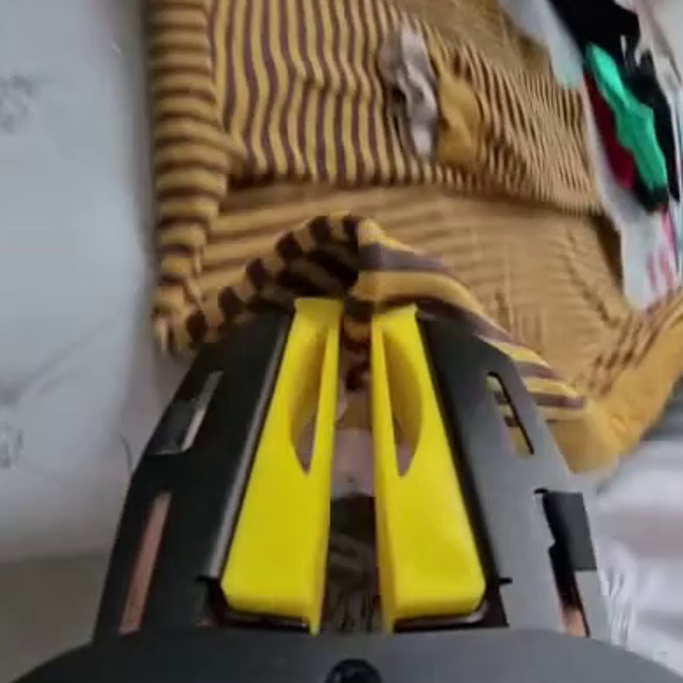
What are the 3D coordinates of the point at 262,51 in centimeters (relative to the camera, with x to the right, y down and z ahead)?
(-4.9, -17.2, 26.3)

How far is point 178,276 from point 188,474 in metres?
0.16

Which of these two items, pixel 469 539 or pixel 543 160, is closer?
pixel 469 539

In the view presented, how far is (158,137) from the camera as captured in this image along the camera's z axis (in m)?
0.22

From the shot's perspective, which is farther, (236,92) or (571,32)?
(571,32)

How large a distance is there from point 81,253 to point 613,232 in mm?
688

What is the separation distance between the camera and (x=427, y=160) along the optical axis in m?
0.36

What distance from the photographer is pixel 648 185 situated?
0.80 meters

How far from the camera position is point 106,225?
0.21m

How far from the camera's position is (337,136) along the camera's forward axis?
30.2 centimetres

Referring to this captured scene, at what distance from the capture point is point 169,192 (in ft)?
0.73

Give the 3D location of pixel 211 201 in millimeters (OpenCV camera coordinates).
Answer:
(-65, -68, 233)

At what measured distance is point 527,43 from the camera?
0.55 meters

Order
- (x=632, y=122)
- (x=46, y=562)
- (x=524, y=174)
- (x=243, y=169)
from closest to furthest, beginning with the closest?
(x=46, y=562), (x=243, y=169), (x=524, y=174), (x=632, y=122)

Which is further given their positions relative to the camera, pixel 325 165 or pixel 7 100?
pixel 325 165

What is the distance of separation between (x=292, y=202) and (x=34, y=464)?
0.19 metres

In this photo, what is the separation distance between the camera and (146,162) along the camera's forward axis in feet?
0.75

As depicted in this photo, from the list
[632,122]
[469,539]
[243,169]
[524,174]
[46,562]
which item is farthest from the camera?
[632,122]

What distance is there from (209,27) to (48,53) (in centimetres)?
8.7

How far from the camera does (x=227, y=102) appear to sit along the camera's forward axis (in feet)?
0.79

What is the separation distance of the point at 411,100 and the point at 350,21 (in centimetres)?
7.8

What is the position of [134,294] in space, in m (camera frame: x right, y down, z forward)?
(-0.097, -0.021, 0.219)

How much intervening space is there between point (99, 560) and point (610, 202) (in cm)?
82.4
